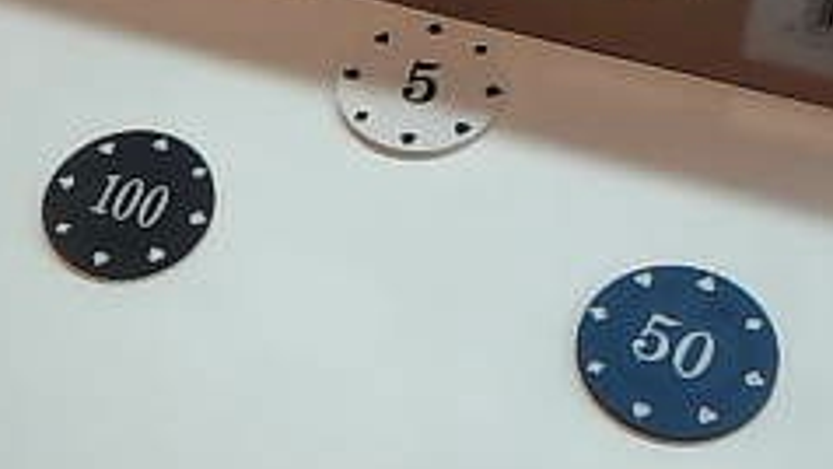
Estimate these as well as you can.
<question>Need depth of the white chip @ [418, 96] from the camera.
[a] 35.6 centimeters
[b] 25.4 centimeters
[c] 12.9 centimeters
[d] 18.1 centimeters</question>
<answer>a</answer>
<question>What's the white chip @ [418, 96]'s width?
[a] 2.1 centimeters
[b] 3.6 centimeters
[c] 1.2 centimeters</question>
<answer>b</answer>
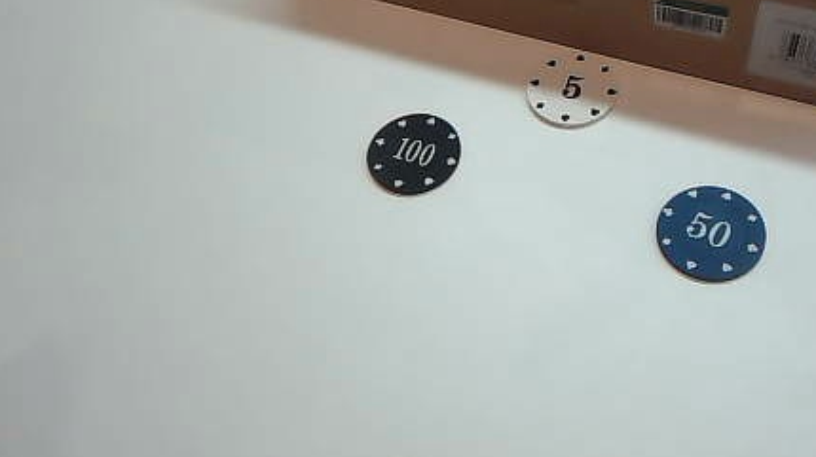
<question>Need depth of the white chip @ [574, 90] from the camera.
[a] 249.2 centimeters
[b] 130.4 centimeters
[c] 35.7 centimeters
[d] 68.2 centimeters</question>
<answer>c</answer>
